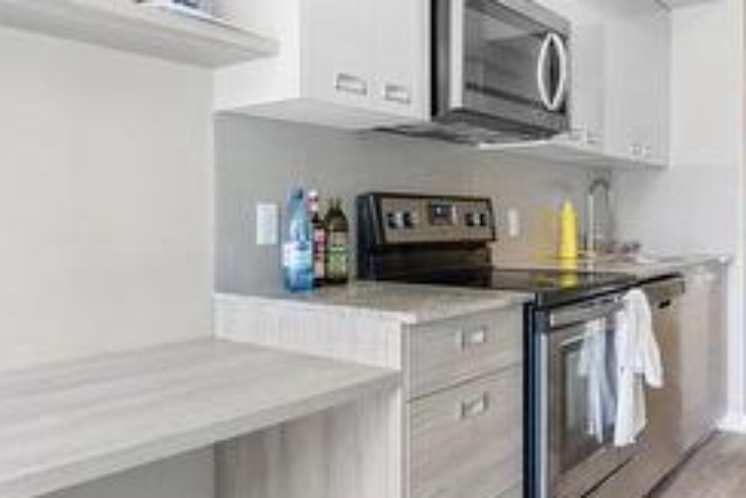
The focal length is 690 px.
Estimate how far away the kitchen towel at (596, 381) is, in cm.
205.5
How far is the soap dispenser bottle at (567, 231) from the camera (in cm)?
324.4
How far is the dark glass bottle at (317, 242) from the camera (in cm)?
198.4
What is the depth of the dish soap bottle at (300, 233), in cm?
185.8
